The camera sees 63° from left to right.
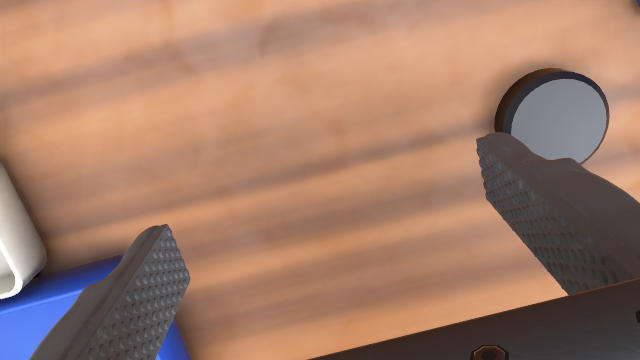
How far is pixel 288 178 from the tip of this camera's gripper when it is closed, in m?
0.08

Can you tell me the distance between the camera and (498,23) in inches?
9.50

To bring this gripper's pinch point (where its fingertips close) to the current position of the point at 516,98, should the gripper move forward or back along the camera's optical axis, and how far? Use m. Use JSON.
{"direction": "forward", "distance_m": 0.054}

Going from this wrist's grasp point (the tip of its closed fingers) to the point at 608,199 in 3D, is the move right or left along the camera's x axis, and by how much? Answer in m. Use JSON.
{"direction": "right", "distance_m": 0.060}

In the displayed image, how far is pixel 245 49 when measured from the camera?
0.800ft

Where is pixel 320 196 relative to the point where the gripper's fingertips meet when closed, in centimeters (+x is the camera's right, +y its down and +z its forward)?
(-0.2, -0.3, 8.3)

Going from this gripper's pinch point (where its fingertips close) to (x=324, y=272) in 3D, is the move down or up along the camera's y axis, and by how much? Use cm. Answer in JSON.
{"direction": "down", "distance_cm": 3.9}

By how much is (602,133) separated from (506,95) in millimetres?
47

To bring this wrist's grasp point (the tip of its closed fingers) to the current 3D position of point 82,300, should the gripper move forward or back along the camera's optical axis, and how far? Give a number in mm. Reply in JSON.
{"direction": "back", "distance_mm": 42}

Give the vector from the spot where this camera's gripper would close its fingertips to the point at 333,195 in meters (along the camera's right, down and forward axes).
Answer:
(0.005, -0.003, 0.083)

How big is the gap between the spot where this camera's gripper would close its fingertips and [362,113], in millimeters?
84

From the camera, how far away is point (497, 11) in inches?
9.43

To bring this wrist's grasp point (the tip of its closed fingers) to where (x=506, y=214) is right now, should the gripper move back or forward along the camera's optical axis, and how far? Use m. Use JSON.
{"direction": "back", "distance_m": 0.025}

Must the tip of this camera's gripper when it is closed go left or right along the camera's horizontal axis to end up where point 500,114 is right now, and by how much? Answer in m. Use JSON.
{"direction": "right", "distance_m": 0.084}

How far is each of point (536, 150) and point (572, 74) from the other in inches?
1.47

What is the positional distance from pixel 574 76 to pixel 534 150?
1.46 inches

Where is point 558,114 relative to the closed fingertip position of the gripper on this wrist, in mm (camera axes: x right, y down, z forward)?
(108, -41, 55)

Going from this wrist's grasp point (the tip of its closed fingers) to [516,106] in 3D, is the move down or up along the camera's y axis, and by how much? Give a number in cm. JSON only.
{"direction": "up", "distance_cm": 4.5}

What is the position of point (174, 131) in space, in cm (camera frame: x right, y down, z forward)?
(-7.2, -2.4, 25.6)

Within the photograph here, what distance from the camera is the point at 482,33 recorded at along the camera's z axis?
0.796 feet
